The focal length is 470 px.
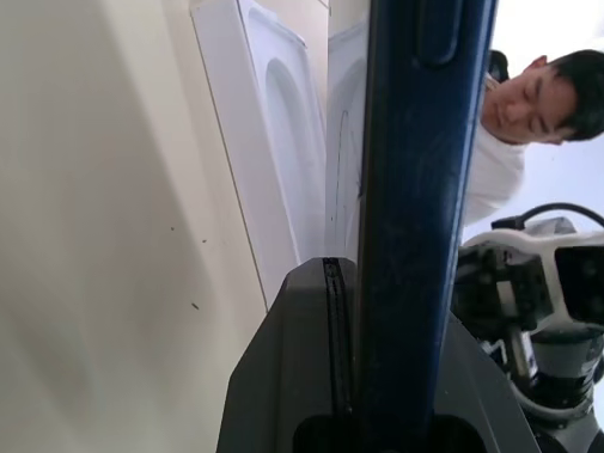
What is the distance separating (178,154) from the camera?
7.13 inches

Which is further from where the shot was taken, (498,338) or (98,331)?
(498,338)

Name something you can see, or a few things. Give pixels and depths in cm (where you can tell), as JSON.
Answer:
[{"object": "phone", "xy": [420, 120]}, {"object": "person", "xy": [544, 95], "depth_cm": 94.4}]

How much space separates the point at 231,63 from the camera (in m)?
0.21

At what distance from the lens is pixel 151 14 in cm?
18.5

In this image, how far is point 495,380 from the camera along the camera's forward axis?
6.7 cm

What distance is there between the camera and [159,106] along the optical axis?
0.18 m

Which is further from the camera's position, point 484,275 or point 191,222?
point 484,275

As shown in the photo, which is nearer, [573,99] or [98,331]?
[98,331]

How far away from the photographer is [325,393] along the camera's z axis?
0.06 meters

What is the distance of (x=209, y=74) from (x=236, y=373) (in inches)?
7.02

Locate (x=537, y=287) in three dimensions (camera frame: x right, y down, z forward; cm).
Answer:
(12.1, 3.1, 24.0)

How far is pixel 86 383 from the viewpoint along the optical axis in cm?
11.7

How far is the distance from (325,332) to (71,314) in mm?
79

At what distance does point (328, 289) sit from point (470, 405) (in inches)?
1.05

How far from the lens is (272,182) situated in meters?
0.22

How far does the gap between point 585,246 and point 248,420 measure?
210 millimetres

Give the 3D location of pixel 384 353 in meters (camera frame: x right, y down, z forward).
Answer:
(0.010, 0.015, 0.056)
